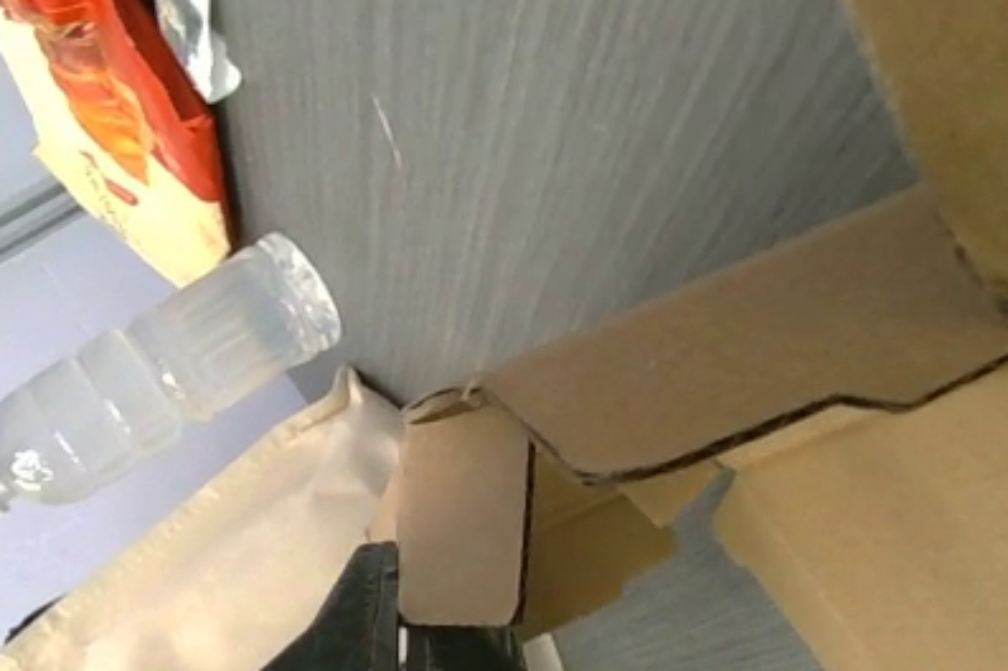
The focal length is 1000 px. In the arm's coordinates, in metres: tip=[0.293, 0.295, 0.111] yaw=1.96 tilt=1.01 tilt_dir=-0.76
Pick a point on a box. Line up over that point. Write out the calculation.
Box: at (981, 499)
Spot straight below the gripper: (863, 275)
Offset right in the image ~ 0.041 m
Offset up in the image ~ -0.017 m
Image right, in the arm's axes = (cos(yaw), sin(yaw)) = (cos(1.96), sin(1.96)) = (-0.379, 0.925)
Image up, in the arm's axes = (-sin(yaw), cos(yaw)) = (-0.925, -0.379)
Move = offset right * image right + offset up * image up = 0.041 * (-0.379, 0.925) + (-0.017) * (-0.925, -0.379) = (0.000, 0.044) m
New position = tip + move = (0.293, 0.295) + (0.000, 0.044) = (0.293, 0.339) m
Length of the move = sqrt(0.000**2 + 0.044**2) = 0.044 m
Already lined up (within 0.02 m)? 0.044 >= 0.02, so no
